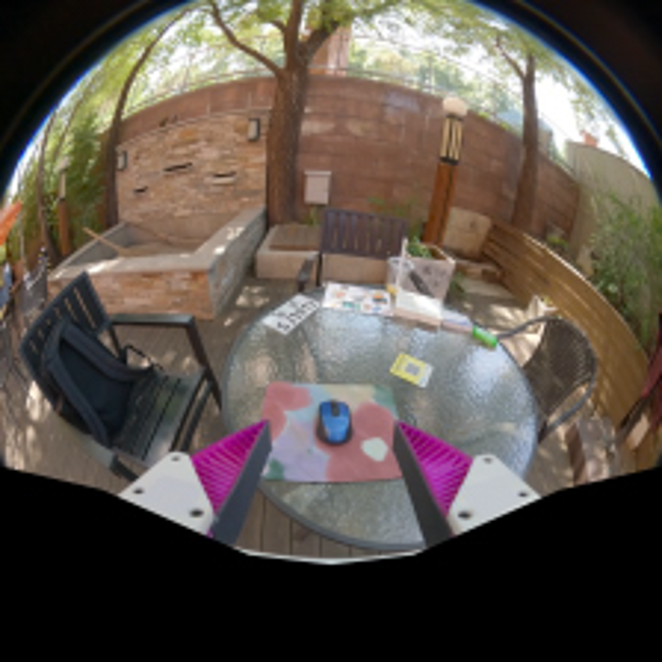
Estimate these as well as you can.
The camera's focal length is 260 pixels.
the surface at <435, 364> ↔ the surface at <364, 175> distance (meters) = 3.24
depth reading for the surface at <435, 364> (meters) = 0.60
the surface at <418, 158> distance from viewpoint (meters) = 2.82
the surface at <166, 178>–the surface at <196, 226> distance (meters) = 0.91
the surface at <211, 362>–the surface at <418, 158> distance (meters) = 3.47
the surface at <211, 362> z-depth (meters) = 1.50
